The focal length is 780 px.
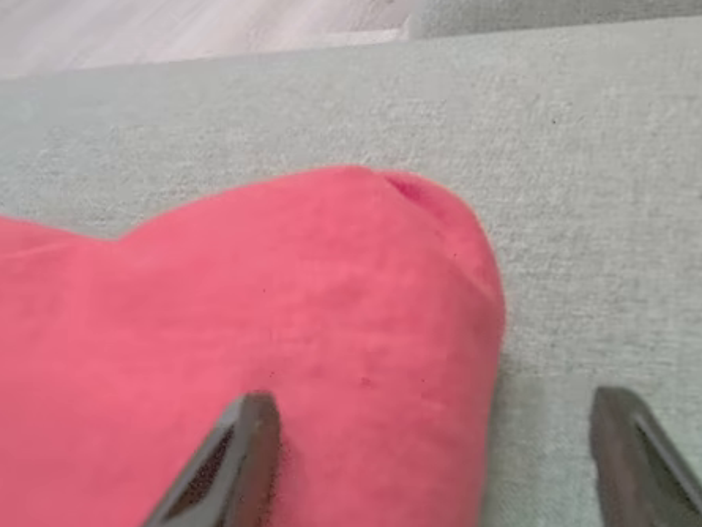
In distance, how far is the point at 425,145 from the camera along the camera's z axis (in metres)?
0.232

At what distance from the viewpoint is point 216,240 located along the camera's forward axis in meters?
0.133

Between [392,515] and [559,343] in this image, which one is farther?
[559,343]

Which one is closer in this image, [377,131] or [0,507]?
[0,507]

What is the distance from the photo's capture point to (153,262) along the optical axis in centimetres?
13.3

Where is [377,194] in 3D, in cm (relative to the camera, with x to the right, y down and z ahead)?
(0.5, -1.2, 13.7)

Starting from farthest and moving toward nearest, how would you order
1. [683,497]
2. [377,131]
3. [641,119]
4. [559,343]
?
[377,131] > [641,119] > [559,343] > [683,497]

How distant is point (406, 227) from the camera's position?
0.133m

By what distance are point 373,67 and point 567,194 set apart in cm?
13.0

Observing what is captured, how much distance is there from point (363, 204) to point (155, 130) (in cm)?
18.3

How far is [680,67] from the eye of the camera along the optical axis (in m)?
0.238

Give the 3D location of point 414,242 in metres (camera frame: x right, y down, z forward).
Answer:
(0.011, -0.003, 0.131)

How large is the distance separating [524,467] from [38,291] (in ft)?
0.292

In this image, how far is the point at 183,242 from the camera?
5.29 inches

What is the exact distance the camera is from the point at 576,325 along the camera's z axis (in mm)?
156

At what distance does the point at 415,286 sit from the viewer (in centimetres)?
12.5

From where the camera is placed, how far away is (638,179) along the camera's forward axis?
0.190 m

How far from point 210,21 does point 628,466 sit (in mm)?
1432

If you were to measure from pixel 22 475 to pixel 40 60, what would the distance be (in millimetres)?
1527

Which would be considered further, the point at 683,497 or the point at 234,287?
the point at 234,287

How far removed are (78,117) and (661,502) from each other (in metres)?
0.302

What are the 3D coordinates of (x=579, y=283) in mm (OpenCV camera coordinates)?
(50, 4, 166)

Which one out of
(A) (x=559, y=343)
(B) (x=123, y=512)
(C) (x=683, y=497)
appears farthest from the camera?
(A) (x=559, y=343)
